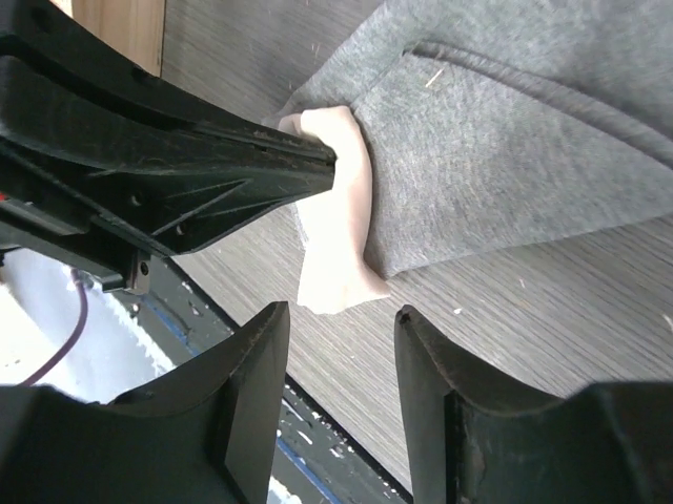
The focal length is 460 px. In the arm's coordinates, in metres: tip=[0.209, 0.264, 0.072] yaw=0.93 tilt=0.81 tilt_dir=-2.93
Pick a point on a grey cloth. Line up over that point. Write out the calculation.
Grey cloth: pixel (568, 118)
Spot straight below the gripper: (415, 266)
Gap right in the picture ≈ 0.050 m
Gap up in the picture ≈ 0.061 m
Picture right, in the arm's axes = (cos(yaw), sin(yaw)) = (cos(0.93), sin(0.93)) = (0.598, 0.802)
Picture up, in the arm's axes = (-sin(yaw), cos(yaw)) = (-0.802, 0.598)
Move = gap right · picture right + gap up · picture up = 0.050 · (0.598, 0.802) + 0.061 · (-0.802, 0.598) = (-0.019, 0.077) m
Target = tip + move = (0.209, 0.264) + (-0.019, 0.077) = (0.190, 0.341) m
Distance to move = √((-0.019)² + 0.077²) = 0.079 m
Lined up before the move (within 0.02 m)? 0.079 ≥ 0.02, so no
